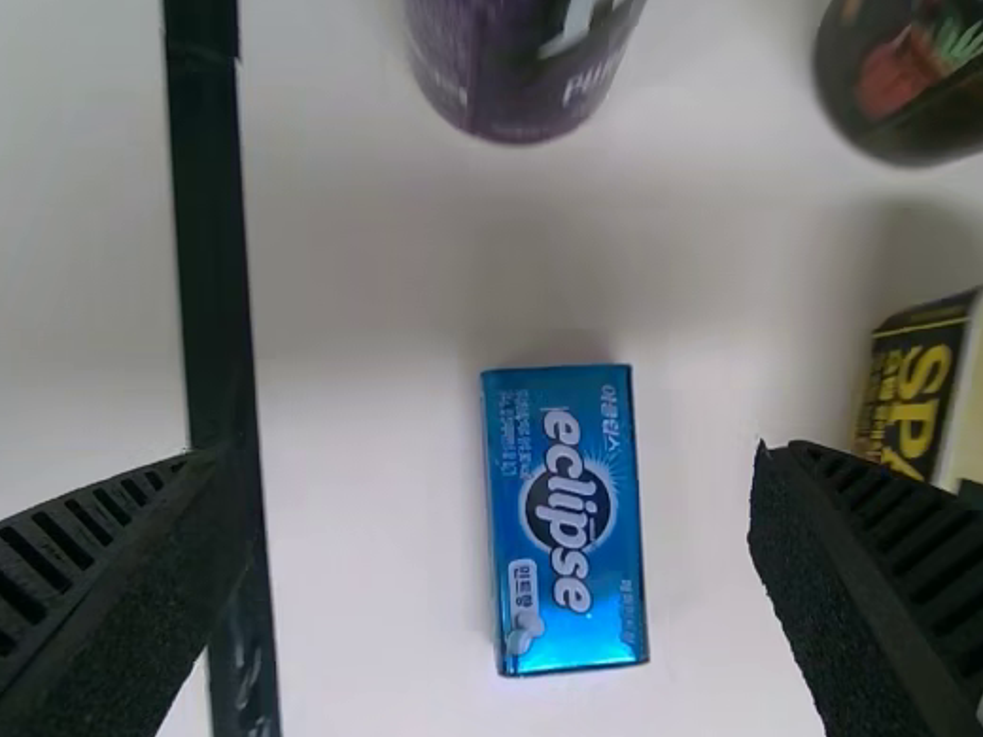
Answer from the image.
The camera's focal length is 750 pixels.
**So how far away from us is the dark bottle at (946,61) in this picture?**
16 cm

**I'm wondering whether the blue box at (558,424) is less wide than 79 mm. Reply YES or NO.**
YES

